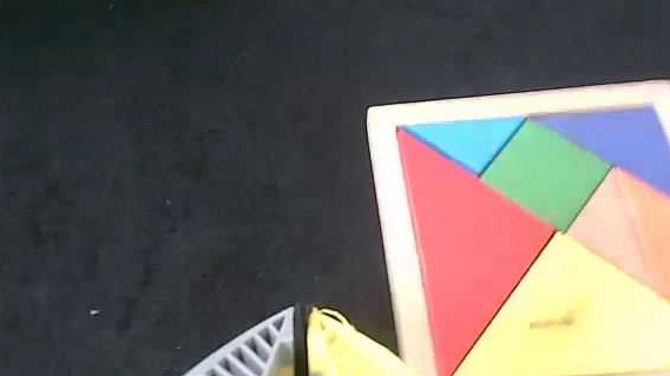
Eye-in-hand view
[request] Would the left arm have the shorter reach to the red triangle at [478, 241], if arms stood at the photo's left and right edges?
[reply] no
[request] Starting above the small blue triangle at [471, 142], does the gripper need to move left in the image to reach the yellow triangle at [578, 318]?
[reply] no
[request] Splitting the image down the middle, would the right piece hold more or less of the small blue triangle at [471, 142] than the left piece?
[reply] more
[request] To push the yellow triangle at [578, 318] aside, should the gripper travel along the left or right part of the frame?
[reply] right
